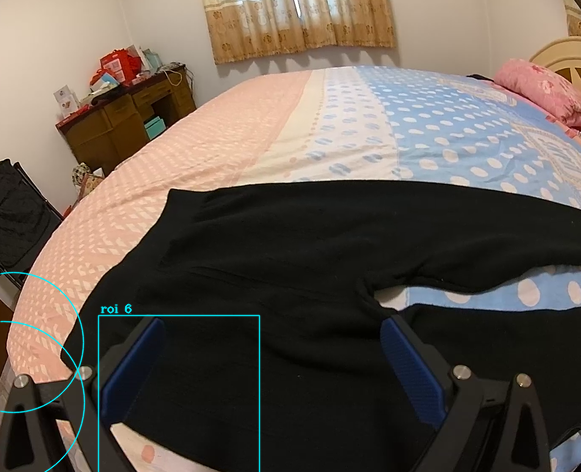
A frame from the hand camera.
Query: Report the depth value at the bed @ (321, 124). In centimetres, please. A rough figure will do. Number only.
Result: 48
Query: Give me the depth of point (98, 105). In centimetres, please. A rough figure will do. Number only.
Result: 112
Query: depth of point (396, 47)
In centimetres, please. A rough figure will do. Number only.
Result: 156
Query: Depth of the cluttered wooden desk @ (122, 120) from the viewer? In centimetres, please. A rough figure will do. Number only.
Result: 132
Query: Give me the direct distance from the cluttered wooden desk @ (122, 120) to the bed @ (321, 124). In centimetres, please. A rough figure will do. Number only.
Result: 152
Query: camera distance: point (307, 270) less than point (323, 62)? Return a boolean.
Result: true
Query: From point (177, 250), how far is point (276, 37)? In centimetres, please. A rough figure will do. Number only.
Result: 213
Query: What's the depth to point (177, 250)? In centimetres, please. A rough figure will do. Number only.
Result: 24
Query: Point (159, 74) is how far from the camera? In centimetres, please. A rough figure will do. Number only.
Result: 158
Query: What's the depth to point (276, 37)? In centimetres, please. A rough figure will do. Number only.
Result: 163
